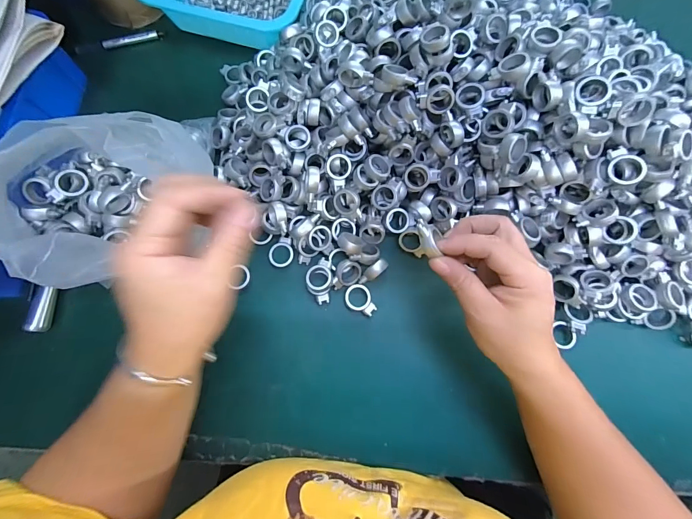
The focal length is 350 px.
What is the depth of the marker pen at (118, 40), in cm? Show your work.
Edge pixels: (75, 52), (162, 33)
Real size across the view ≈ 11.2 cm
Size in pixels = √((162 - 75)² + (52 - 33)²) = 89 px
Distance from the camera = focal length × real size / size in pixels = 350 × 11.2 / 89 = 44.0 cm
